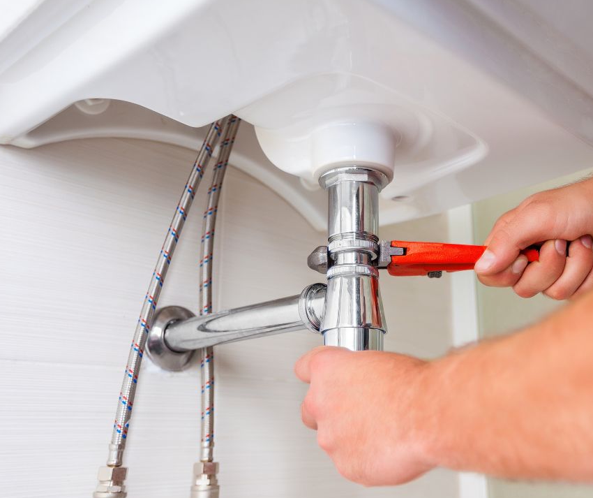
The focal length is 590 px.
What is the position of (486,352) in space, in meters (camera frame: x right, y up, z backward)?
(0.07, -0.04, -0.22)

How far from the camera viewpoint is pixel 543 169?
1.54 ft

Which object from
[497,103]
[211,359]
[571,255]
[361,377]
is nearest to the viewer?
[361,377]

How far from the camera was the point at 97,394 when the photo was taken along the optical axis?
0.51 m

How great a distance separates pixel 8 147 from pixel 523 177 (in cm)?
43

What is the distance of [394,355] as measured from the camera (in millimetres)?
299

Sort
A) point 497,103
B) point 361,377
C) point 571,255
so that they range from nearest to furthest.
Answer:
1. point 361,377
2. point 497,103
3. point 571,255

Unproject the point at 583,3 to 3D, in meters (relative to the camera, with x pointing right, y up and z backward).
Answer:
(0.17, 0.14, -0.35)

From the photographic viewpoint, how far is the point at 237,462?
586 millimetres

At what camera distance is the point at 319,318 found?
0.43 m

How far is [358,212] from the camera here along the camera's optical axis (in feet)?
1.39

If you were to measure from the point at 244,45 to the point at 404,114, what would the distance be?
0.14 meters

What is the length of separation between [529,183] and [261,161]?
0.28 metres

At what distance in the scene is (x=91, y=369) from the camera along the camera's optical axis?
1.67ft

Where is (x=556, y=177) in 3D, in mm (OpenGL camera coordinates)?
(213, 59, -483)

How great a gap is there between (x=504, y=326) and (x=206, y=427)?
19.5 inches

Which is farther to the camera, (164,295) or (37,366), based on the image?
(164,295)

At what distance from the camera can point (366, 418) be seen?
272 millimetres

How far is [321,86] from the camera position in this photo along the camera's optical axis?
372 mm

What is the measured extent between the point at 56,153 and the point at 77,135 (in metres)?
0.02

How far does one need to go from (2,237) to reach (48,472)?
0.19 m

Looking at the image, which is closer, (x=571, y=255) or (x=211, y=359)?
(x=571, y=255)

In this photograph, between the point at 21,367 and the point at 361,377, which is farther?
the point at 21,367
